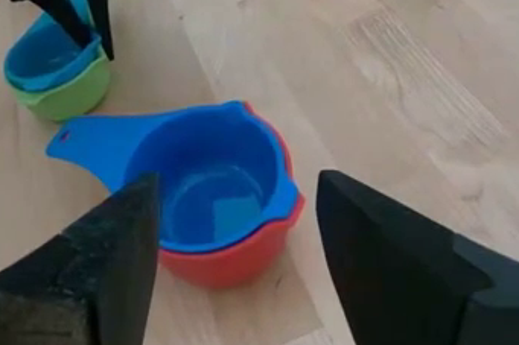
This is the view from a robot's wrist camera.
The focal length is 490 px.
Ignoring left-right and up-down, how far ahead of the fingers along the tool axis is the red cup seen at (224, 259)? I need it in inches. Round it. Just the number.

3

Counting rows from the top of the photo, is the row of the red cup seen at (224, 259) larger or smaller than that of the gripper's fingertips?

larger

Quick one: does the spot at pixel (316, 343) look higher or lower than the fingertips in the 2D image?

lower

